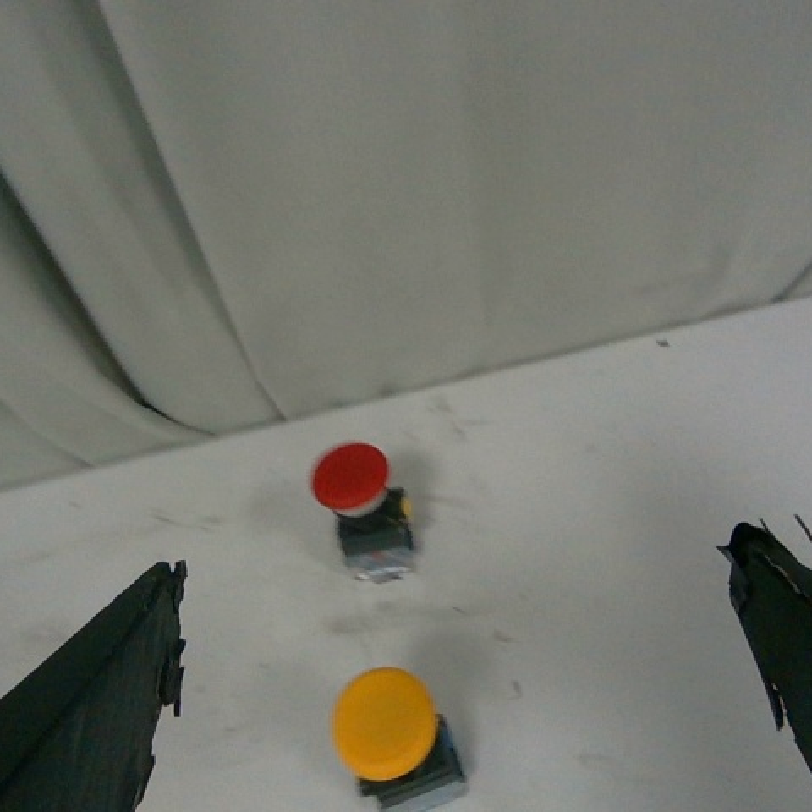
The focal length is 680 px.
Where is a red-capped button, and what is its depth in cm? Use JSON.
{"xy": [351, 472], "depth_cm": 31.3}
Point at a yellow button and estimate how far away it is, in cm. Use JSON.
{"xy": [384, 711], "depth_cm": 23.9}
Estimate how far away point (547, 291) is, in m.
0.374
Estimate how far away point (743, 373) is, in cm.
39.1
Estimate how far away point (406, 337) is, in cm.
38.7
